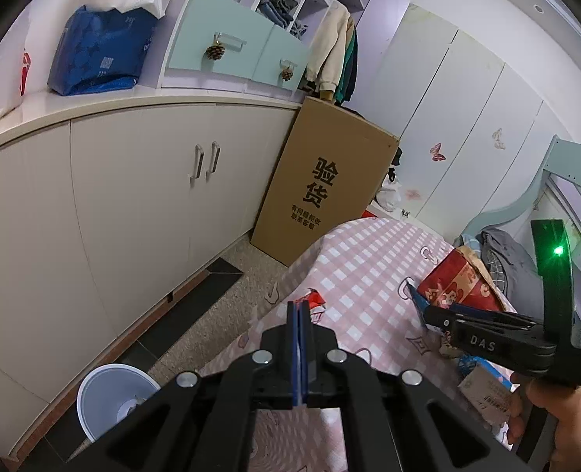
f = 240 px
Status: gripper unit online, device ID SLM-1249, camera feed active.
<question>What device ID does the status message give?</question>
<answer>The device ID is SLM-1249.</answer>
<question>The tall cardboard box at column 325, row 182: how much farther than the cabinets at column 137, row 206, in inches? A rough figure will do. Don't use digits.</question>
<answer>twenty-two inches</answer>
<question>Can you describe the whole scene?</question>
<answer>This is an indoor room with white and pale green cabinets along the walls and a large brown cardboard box standing in the middle. A table with a pink checked cover holds a clutter of items on the right. Black gripper parts reach in from the bottom and right edges.</answer>
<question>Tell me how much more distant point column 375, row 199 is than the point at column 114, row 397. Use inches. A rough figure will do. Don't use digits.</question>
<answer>forty-one inches</answer>
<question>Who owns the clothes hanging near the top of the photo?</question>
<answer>The photo can't tell me that.</answer>
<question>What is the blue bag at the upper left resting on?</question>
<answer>The blue bag is resting on the white countertop above the cabinet.</answer>
